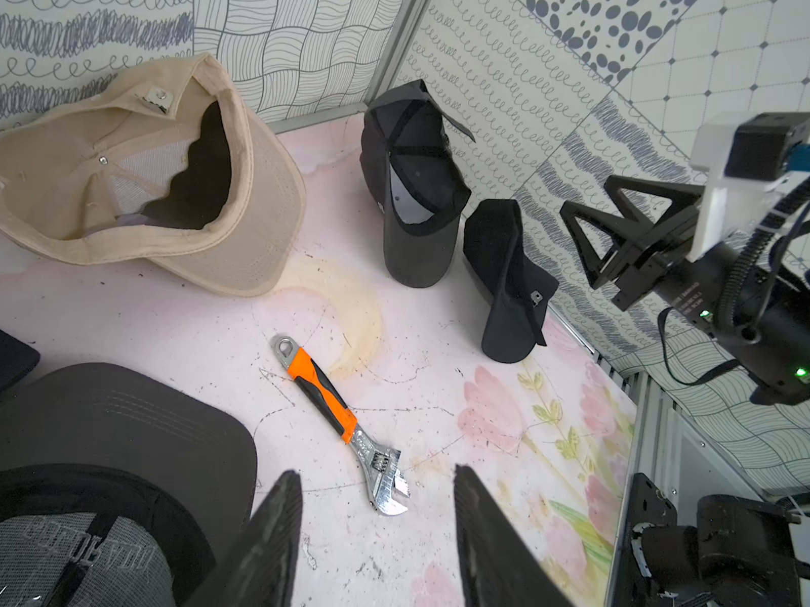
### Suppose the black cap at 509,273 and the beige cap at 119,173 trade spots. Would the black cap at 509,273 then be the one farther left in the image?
Yes

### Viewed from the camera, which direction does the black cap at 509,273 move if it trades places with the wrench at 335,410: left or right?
Left

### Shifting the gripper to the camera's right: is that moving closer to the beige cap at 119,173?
No

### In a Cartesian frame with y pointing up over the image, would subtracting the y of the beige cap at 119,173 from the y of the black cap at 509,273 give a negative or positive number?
Negative

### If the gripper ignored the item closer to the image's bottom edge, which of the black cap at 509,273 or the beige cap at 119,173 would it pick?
The beige cap

